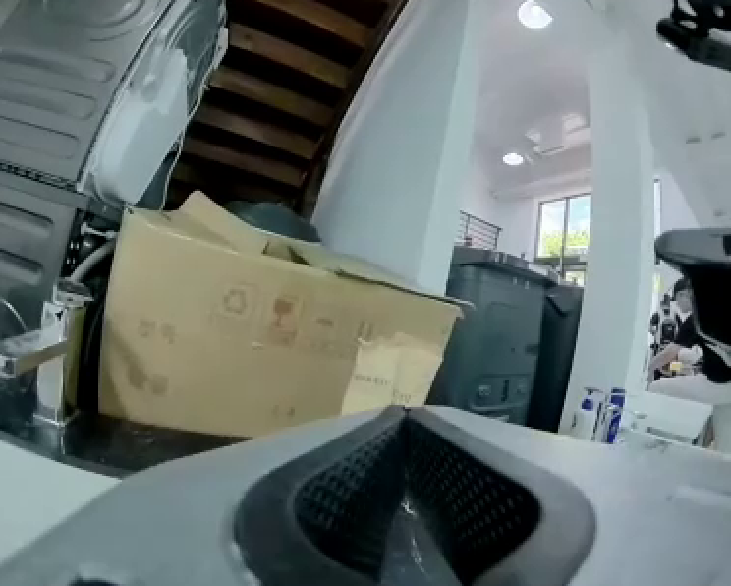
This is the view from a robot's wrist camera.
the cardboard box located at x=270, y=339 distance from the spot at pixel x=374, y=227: 775 mm.
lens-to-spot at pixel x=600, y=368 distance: 960 mm.
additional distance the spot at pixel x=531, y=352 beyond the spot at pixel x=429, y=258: 323 mm.
